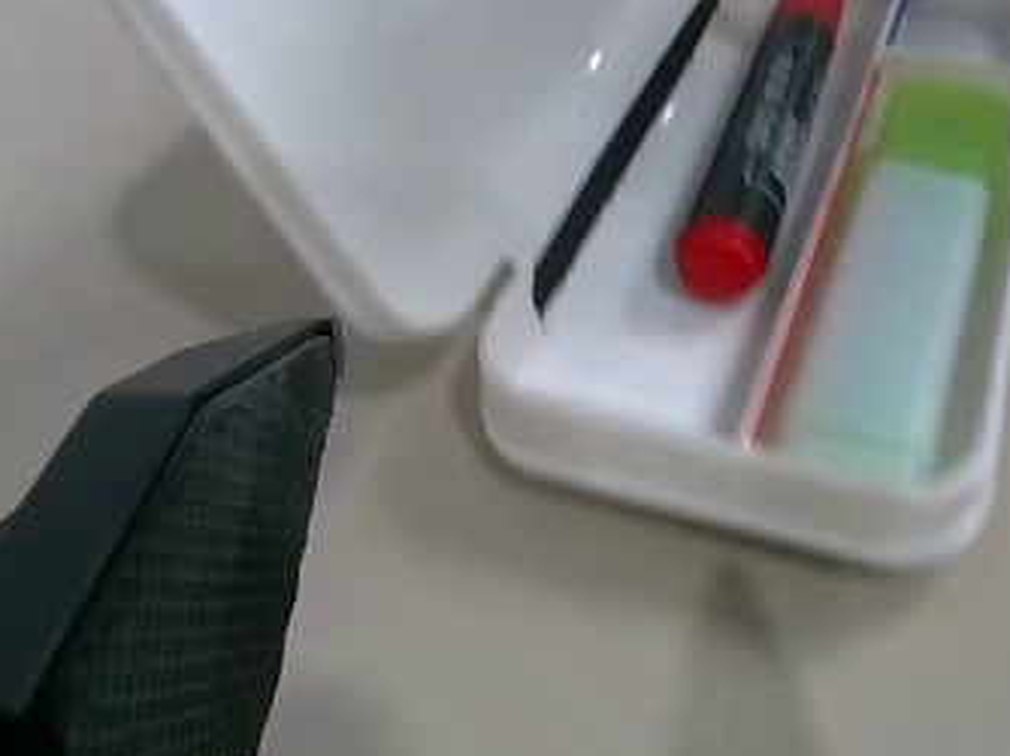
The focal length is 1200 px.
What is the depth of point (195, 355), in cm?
8.9
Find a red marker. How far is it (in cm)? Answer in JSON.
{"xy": [724, 243], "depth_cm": 22.6}
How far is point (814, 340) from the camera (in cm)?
21.5
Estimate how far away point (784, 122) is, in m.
0.255
